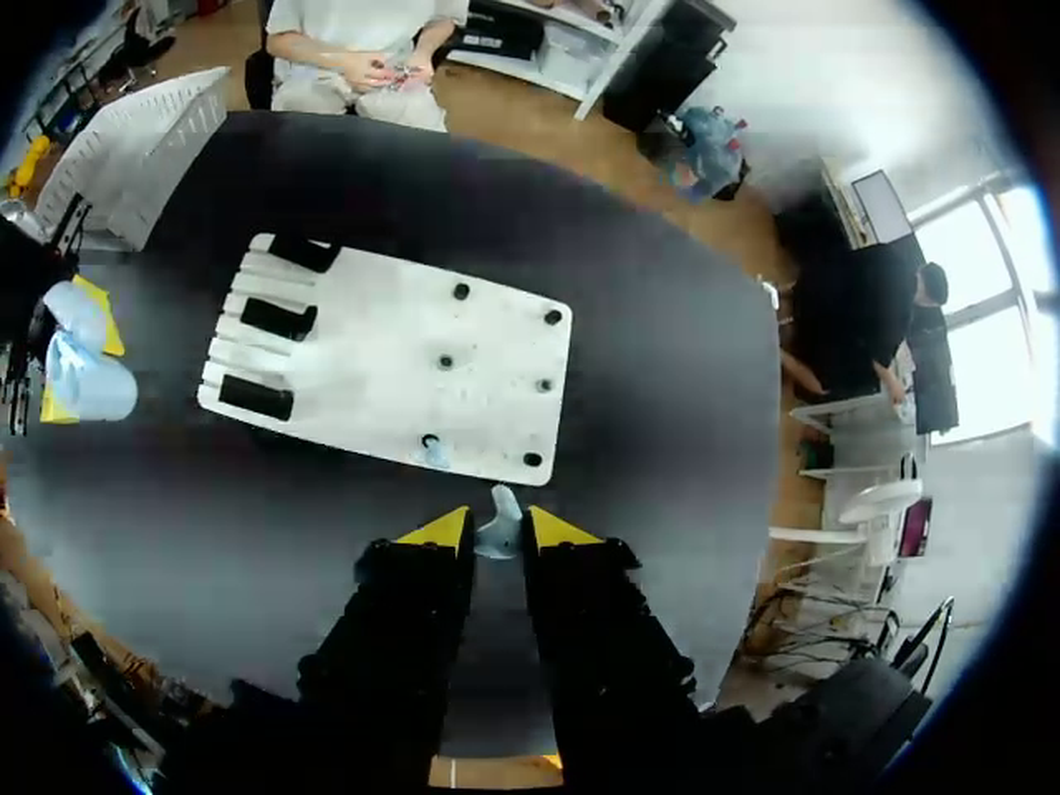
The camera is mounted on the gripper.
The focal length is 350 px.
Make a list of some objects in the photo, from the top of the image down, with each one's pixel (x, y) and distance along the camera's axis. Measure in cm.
1. clear plastic bag: [711, 161], 127.6 cm
2. white board: [404, 361], 25.3 cm

